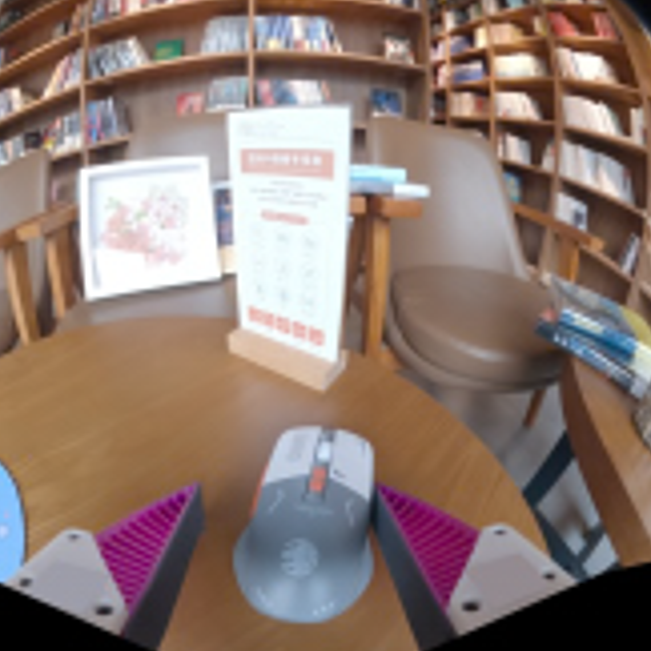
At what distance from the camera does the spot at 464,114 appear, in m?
2.664 meters
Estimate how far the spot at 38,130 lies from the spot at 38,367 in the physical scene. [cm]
203.0 centimeters
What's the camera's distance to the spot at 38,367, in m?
0.274 meters
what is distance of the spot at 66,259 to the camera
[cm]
61.3 centimeters
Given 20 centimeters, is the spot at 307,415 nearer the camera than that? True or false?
false
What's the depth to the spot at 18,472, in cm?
16.6 centimeters
